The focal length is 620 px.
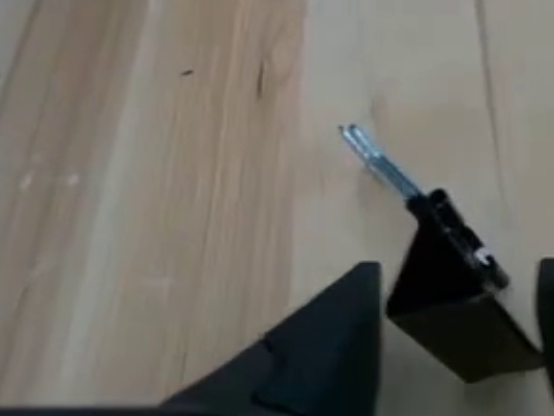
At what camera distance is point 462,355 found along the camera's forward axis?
0.328 feet

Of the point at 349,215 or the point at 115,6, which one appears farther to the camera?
the point at 115,6

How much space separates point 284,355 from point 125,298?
0.070 m

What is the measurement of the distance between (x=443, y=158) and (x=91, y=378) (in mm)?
83

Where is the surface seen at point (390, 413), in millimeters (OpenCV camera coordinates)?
(20, 36, 109)

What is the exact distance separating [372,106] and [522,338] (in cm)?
6.7

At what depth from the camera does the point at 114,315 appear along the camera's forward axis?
0.440 ft

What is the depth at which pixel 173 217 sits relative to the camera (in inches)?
5.61

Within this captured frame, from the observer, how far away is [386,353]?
114mm

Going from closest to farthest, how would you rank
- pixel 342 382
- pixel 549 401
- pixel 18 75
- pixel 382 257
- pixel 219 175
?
1. pixel 342 382
2. pixel 549 401
3. pixel 382 257
4. pixel 219 175
5. pixel 18 75

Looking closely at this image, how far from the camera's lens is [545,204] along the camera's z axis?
4.71 inches

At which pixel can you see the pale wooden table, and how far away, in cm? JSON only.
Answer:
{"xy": [173, 160], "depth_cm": 15.1}

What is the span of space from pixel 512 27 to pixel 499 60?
0.037 feet

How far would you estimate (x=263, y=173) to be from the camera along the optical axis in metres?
0.142

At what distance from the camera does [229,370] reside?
7.0 centimetres

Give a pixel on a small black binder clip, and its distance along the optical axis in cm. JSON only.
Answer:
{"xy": [449, 292], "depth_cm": 8.9}

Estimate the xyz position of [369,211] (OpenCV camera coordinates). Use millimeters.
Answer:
(20, 1, 130)

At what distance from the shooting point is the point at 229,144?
0.488 feet

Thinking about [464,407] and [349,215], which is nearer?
[464,407]
